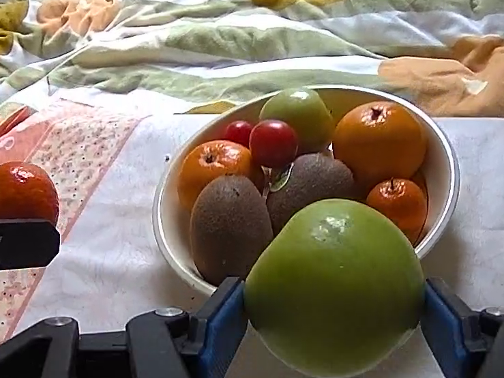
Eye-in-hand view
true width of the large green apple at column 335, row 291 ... 1.6 inches
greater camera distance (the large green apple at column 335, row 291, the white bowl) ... The white bowl
